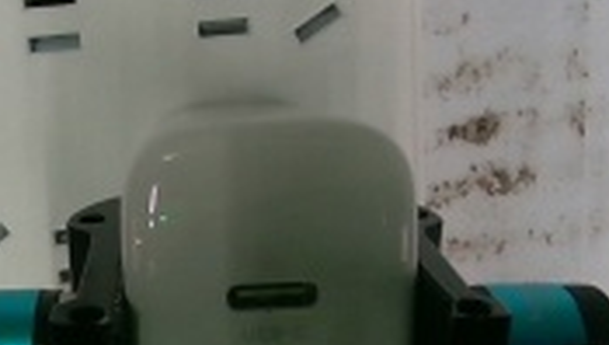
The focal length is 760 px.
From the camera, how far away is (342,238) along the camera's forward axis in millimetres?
86

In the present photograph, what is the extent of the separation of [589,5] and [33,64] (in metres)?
0.107

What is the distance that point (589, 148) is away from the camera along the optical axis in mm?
164

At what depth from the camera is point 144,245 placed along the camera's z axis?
8.3 centimetres

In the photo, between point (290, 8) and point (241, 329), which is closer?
point (241, 329)

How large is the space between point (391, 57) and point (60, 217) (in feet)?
0.184

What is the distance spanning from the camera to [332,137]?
87 mm

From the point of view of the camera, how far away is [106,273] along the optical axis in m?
0.087

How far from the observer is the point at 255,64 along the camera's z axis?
0.117 metres

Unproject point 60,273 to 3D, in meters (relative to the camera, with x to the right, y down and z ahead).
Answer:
(-0.038, 0.016, 0.113)

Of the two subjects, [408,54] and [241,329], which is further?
[408,54]

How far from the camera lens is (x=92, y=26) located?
0.364ft

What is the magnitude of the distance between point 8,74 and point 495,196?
0.098m

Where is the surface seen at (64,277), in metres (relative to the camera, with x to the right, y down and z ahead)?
(-0.038, 0.016, 0.114)

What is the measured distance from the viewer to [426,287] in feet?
0.303

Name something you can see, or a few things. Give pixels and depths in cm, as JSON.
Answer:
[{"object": "white USB charger", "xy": [269, 343], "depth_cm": 8.5}, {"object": "power strip", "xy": [8, 54], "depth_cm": 10.9}]
